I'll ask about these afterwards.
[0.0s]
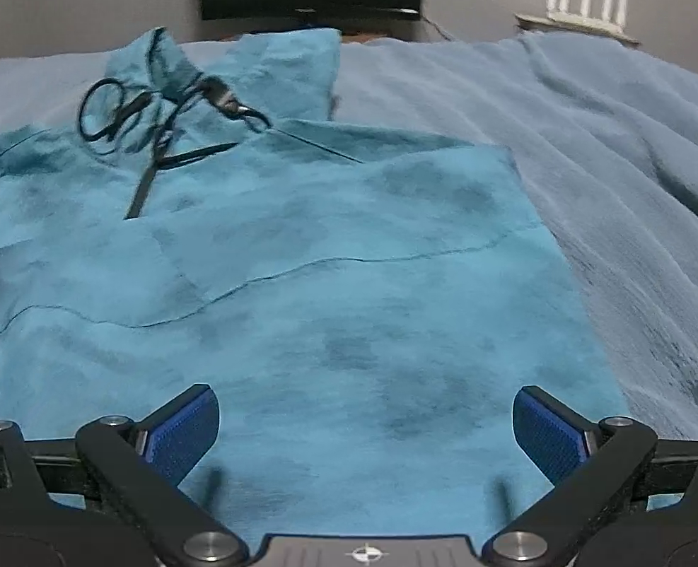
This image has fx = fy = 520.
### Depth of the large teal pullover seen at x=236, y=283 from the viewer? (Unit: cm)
28.5 cm from the camera.

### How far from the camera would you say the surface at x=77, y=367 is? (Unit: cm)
Somewhere near 23.0 cm.

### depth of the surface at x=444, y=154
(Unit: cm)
It's roughly 39.4 cm from the lens.

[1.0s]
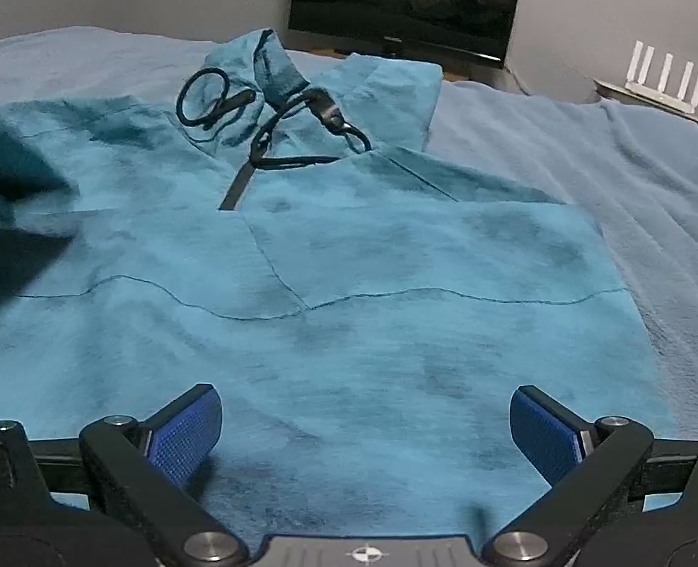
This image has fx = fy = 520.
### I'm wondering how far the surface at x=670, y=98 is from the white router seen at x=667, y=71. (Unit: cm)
Close to 11.0 cm.

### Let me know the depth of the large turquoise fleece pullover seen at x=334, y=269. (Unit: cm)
The depth is 32.0 cm.

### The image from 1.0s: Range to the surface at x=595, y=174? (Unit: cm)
The surface at x=595, y=174 sits about 54.9 cm away.

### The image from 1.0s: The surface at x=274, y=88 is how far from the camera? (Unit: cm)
It's roughly 54.2 cm from the lens.

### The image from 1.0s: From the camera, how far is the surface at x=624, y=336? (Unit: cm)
Roughly 28.9 cm from the viewpoint.

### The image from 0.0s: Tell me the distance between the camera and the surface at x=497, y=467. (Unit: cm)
Approximately 19.3 cm.

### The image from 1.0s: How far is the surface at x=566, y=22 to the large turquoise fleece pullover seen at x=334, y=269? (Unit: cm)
roughly 186.0 cm

